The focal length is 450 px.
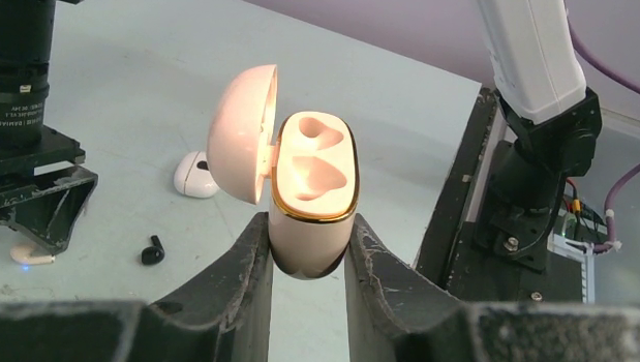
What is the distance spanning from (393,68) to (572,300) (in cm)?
42.0

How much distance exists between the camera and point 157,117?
1.674 feet

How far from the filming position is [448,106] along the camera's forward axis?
24.92 inches

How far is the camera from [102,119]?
0.493 meters

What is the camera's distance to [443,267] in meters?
0.418

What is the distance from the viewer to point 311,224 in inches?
4.19

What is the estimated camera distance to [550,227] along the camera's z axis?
0.455m

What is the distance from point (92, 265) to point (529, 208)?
1.356 ft

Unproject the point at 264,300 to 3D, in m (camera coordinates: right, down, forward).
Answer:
(-0.013, 0.027, 0.103)

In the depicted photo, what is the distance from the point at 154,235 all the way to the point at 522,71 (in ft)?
1.074

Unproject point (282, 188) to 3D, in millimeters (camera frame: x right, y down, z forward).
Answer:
(-9, 2, 112)

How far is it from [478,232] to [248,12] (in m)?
0.549

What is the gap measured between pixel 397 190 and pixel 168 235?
23.9cm

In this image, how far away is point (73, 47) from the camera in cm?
59.5

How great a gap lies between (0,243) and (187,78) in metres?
0.303

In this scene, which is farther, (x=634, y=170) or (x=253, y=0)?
(x=253, y=0)

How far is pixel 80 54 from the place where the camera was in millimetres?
583

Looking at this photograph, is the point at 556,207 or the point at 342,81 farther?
the point at 342,81

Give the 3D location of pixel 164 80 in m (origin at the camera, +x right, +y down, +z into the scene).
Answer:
(-0.200, -0.130, 0.568)

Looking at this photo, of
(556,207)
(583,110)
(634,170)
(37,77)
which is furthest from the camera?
(634,170)

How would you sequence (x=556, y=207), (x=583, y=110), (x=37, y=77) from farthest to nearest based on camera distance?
(x=556, y=207)
(x=583, y=110)
(x=37, y=77)

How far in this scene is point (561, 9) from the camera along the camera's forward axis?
0.306 meters

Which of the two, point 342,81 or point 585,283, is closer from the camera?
point 585,283
